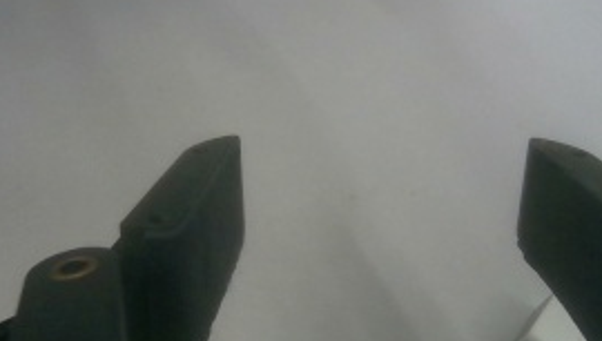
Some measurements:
(1) Tell me how far into the scene the spot at column 547, row 32 sits, measured from the camera. (in centimetres) Answer in a sentence.
Solution: In camera coordinates, the spot at column 547, row 32 has a depth of 21.8 cm.
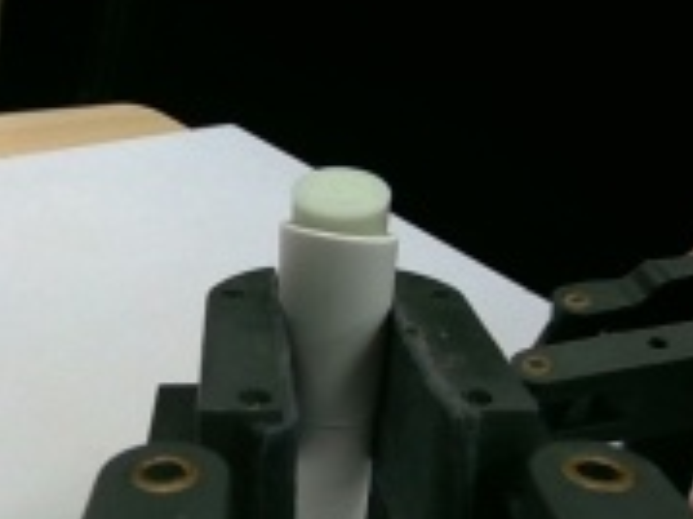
(2) Tell me how far into the scene the white pen at column 331, row 323 sits, measured from the camera. (in centimetres) Answer in a sentence.
Solution: In camera coordinates, the white pen at column 331, row 323 has a depth of 9.1 cm.
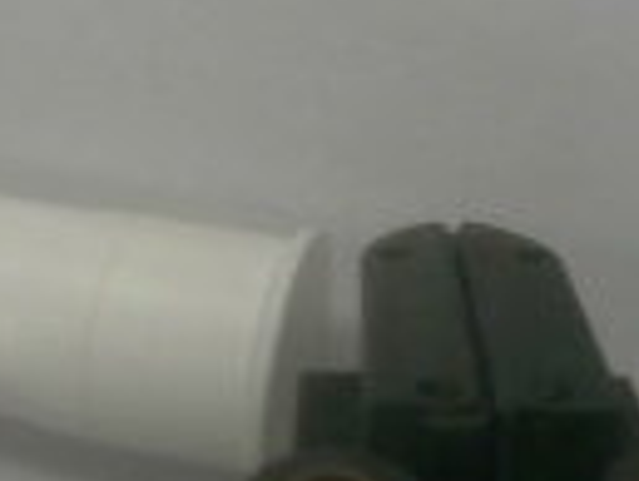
(3) Tell me how far into the scene the spot at column 482, row 185 sits, measured from the camera. (in centimetres) Answer in a sentence.
Solution: In camera coordinates, the spot at column 482, row 185 has a depth of 13.2 cm.
